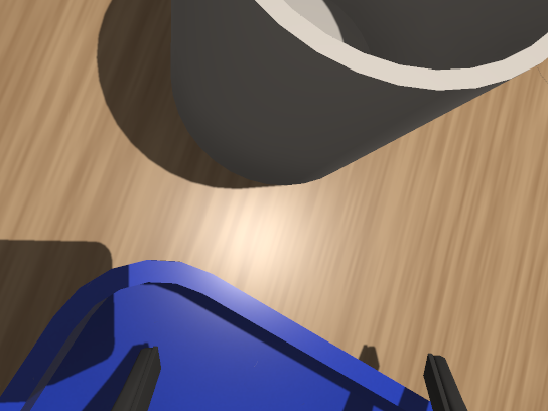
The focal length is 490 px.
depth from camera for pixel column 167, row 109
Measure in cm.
It's about 15.4 cm away.
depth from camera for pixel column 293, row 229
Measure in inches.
6.3 in from the camera.
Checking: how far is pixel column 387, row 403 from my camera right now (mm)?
Its depth is about 156 mm.
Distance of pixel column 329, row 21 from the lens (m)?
I'd say 0.165 m.
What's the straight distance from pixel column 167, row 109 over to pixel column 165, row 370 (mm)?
I'd say 79 mm.
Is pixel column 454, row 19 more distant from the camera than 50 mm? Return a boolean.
true
